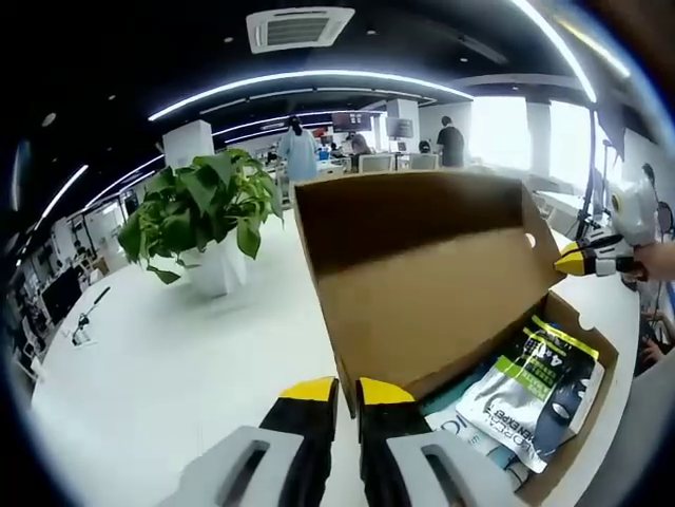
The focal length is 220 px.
**Question:** Quick one: the table at (x=179, y=370) nearer the lens than the white pot at (x=218, y=269)? Write 1 for yes and 0 for no.
**Answer:** 1

**Question:** Quick one: the point at (x=328, y=124) nearer the lens than the point at (x=295, y=105)? Write 1 for yes and 0 for no.
**Answer:** 0

**Question:** Quick one: the point at (x=388, y=312) nearer the lens than the point at (x=489, y=270)? Write 1 for yes and 0 for no.
**Answer:** 1

**Question:** Quick one: the point at (x=454, y=375) nearer the lens than the point at (x=210, y=372)? Write 1 for yes and 0 for no.
**Answer:** 1

**Question:** What's the distance to the point at (x=299, y=155) from the camera position?
**Answer:** 228.0 centimetres

